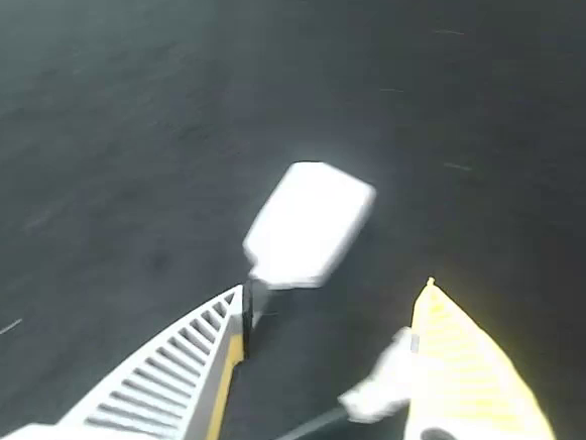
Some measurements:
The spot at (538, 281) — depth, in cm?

20.0cm

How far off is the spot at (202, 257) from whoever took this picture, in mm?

203mm

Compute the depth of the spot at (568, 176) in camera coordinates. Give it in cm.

22.2cm

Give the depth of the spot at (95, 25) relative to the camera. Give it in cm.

26.7cm

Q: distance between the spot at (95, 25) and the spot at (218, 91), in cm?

9.2cm

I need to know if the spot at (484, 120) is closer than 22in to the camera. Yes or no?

yes

